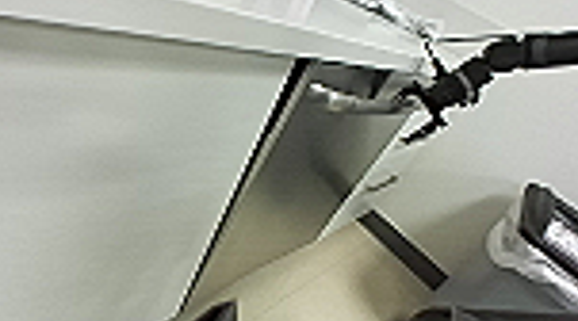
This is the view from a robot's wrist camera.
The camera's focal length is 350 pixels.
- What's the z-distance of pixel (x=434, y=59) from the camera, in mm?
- 770 millimeters from the camera.
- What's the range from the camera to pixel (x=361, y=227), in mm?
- 1780 millimeters, roughly.
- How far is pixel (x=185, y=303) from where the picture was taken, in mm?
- It's about 879 millimeters away.
